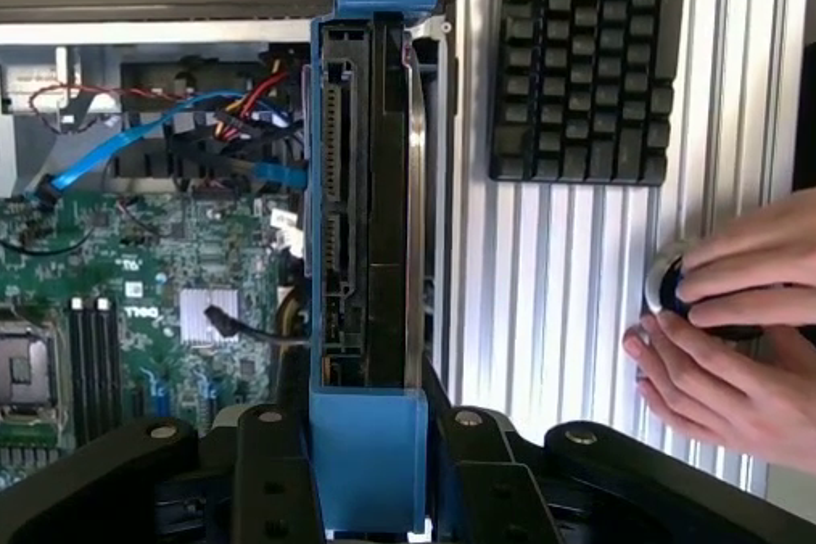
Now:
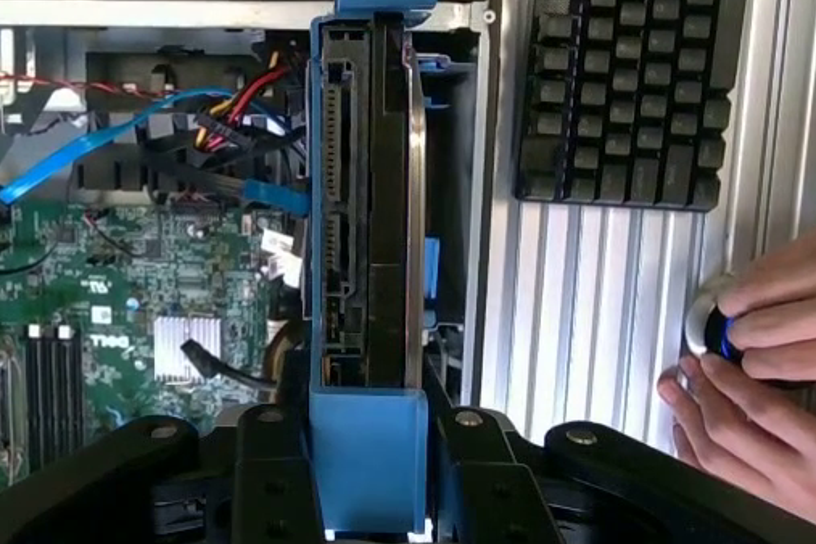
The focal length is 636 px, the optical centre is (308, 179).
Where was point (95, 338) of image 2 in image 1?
[129, 310]
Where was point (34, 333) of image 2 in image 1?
[77, 306]
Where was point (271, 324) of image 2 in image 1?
[280, 290]
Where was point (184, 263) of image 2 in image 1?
[204, 242]
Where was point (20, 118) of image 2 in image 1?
[72, 118]
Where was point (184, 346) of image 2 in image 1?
[207, 311]
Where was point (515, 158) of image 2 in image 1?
[490, 143]
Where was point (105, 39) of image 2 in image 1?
[136, 52]
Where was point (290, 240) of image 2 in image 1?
[295, 217]
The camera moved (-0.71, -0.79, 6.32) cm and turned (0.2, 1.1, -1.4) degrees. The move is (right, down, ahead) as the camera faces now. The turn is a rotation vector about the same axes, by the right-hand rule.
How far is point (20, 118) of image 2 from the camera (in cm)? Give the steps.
Match in image 1: (72, 118)
Lens distortion: small
With the camera's turn undone = (72, 118) rotated by (-0.2, -1.1, 1.4) degrees = (60, 114)
Disparity in x = 60 − 20 = 40 px
Pixels from centre = 60 − 308 = -248 px
Depth = (focal length × move right − pixels from centre × move ahead) ÷ disparity = (636 × (-0.71) − (-248) × 6.32) ÷ 40 = (-451.56 − (-1567.36)) ÷ 40 = 1115.8 ÷ 40 = 27.9 cm
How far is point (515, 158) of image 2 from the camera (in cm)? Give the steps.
Match in image 1: (490, 143)
Lens distortion: small
With the camera's turn undone = (490, 143) rotated by (-0.2, -1.1, 1.4) degrees = (478, 150)
Disparity in x = 478 − 515 = -37 px
Pixels from centre = 478 − 308 = 170 px
Depth = (focal length × move right − pixels from centre × move ahead) ÷ disparity = (636 × (-0.71) − 170 × 6.32) ÷ (-37) = (-451.56 − 1074.4) ÷ (-37) = -1525.96 ÷ (-37) = 41.2 cm
